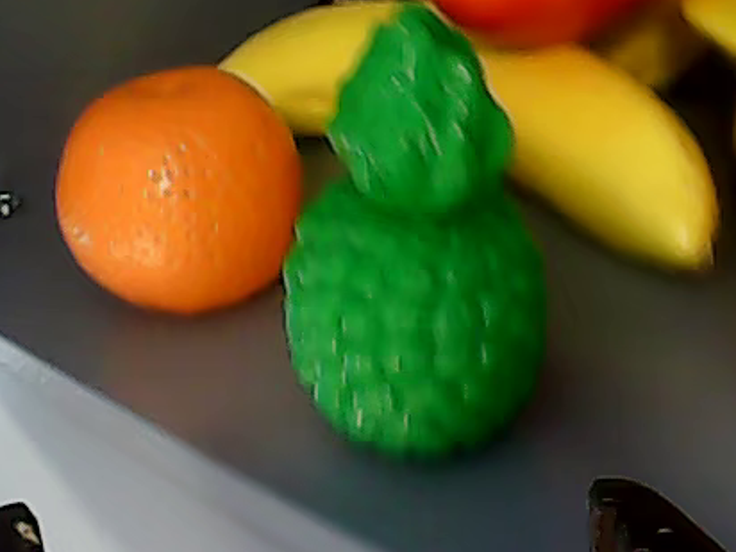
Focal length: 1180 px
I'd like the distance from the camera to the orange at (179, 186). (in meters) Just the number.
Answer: 0.226
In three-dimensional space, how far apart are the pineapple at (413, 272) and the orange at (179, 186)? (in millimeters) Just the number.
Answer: 70
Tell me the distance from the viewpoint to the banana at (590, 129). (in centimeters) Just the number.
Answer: 24.4
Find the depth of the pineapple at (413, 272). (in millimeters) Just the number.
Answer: 174
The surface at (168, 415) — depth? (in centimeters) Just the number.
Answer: 21.5
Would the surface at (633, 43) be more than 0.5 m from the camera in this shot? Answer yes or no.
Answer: No.
